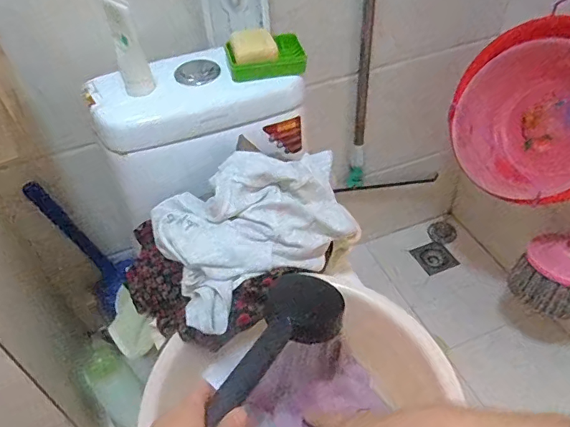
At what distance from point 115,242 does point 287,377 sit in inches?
22.17

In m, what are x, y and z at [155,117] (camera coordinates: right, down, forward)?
(-0.190, -0.142, 0.678)

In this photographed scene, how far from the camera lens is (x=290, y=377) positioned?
1.881 feet

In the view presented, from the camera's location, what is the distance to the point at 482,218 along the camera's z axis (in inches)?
55.14

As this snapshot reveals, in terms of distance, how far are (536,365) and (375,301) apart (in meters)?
0.755

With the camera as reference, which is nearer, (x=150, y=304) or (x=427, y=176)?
(x=150, y=304)

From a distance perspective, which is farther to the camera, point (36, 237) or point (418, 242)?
point (418, 242)

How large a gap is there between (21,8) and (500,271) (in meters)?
1.340

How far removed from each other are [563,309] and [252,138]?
764mm

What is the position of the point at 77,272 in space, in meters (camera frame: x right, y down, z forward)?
(-0.461, 0.131, 1.012)

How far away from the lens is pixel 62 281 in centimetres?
96.7

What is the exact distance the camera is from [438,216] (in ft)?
4.814

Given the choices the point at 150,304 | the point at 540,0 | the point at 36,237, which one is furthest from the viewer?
the point at 540,0

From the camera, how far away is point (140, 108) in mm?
676

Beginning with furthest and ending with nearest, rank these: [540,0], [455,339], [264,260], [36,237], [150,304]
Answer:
[455,339] > [540,0] > [36,237] > [150,304] > [264,260]

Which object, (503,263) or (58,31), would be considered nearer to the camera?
(58,31)

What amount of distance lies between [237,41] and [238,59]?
2.9 cm

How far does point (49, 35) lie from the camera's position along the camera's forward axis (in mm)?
736

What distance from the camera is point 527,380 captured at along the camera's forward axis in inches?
44.30

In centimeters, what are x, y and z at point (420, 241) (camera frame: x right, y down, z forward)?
(40.4, 8.3, 142.7)

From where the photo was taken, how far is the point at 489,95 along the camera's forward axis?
3.225 feet

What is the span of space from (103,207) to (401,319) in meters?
0.633

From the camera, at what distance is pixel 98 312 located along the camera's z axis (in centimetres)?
103.2
